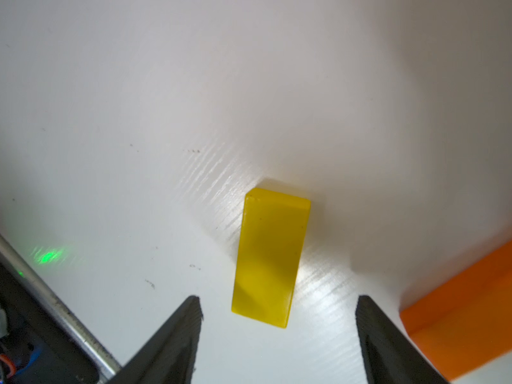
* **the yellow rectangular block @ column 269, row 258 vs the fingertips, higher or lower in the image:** higher
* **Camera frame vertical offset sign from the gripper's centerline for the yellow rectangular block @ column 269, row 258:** up
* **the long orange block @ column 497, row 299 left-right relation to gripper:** right
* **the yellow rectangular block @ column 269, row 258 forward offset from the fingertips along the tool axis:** 0.5 inches
